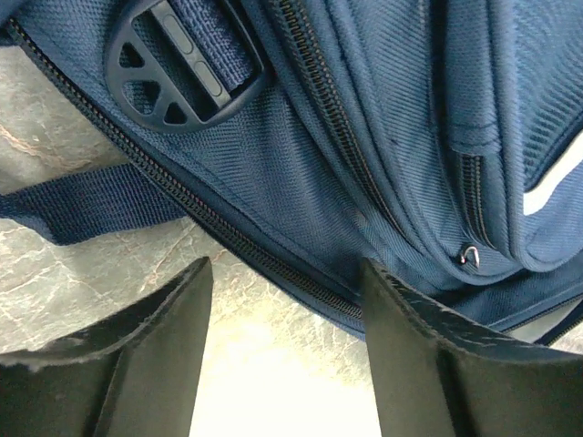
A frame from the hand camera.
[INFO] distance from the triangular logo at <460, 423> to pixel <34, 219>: no triangular logo in view
